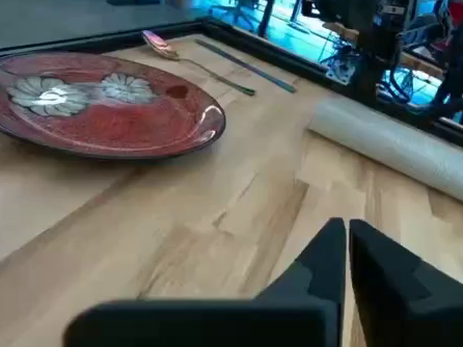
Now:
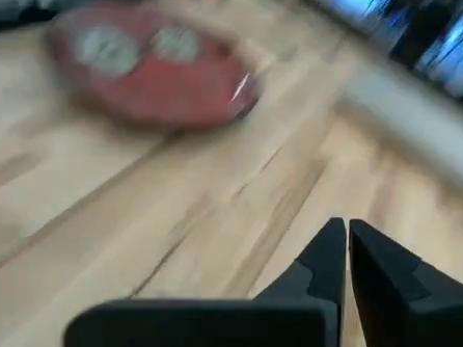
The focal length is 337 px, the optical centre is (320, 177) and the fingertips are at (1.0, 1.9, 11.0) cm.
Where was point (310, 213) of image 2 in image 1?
[302, 235]
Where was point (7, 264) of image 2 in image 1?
out of view
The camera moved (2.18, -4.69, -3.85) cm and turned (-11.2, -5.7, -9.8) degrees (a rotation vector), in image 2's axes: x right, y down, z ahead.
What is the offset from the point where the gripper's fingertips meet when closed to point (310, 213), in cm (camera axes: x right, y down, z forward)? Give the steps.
Match in image 1: (302, 235)
Lens distortion: small
With the camera's turn undone = (302, 235) rotated by (11.2, 5.7, 9.8) degrees = (332, 168)
Parallax in y = 168 − 213 = -45 px
Pixels from centre = 168 − 177 = -9 px
Depth = (focal length × move down − pixels from centre × move ahead) ÷ parallax = (337 × (-4.69) − (-9) × (-3.85)) ÷ (-45) = (-1580.53 − 34.65) ÷ (-45) = -1615.18 ÷ (-45) = 35.9 cm
Right of the camera = (x − centre x) × depth ÷ focal length = (310 − 320) × 35.9 ÷ 337 = -1.1 cm
Down from the camera = (y − centre y) × depth ÷ focal length = (213 − 177) × 35.9 ÷ 337 = 3.8 cm
From the fingertips = (right, down, depth) − fingertips = (-1.1, 3.8, 35.9) − (1.0, 1.9, 11.0) = (-2.1, 1.9, 24.9) cm
Between the fingers? no
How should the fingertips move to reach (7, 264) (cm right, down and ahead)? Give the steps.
Match in image 1: out of view, so can't triangulate
Depth ≈ 23.6 cm
Right of the camera ≈ -22.2 cm
Down from the camera ≈ 6.2 cm
From the fingertips = (right, down, depth) − fingertips = (-22.2, 6.2, 23.6) − (1.0, 1.9, 11.0) = (-23.2, 4.3, 12.6) cm
Between the fingers? no
